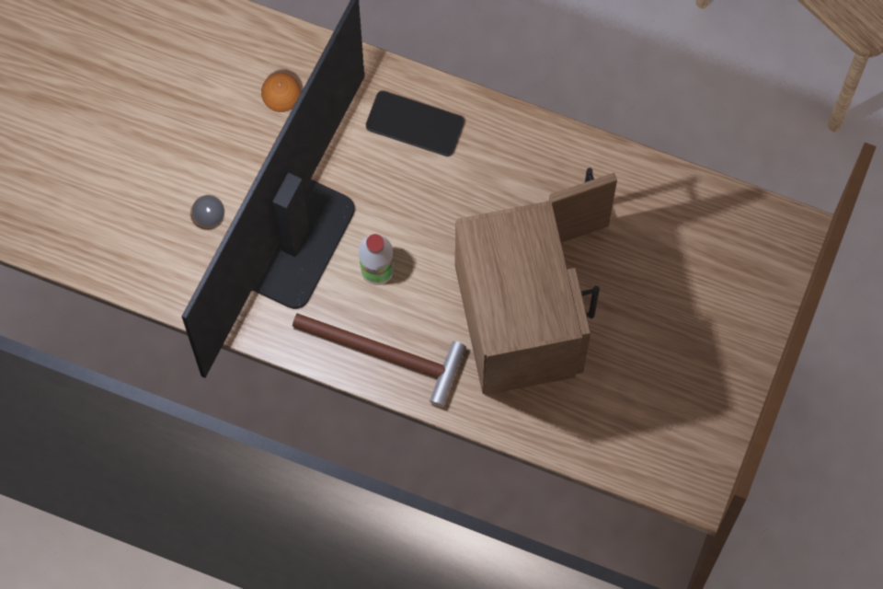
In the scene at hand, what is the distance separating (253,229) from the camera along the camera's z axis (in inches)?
177.32

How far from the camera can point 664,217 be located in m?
4.827

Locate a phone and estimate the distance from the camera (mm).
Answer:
[415,123], 4866 mm

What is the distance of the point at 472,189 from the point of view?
15.885 ft

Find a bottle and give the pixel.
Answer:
(376, 259)

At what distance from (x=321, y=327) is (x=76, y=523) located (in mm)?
1055

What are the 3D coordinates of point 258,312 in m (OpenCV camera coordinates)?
(-0.309, 0.030, 4.781)

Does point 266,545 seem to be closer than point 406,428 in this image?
Yes

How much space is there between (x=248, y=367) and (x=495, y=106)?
1.040 meters

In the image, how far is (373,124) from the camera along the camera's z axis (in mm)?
4866

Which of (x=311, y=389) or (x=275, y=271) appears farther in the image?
(x=311, y=389)

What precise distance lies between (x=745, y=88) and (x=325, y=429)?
44.27 inches

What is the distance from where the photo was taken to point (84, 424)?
4.537 m

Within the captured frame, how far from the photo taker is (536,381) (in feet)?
15.487

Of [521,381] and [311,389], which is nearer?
[521,381]

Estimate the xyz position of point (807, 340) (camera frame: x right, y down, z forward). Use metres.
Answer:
(0.737, 0.092, 5.691)

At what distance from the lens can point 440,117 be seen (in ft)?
15.976

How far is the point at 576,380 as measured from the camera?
4747mm

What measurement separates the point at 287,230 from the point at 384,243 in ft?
0.534
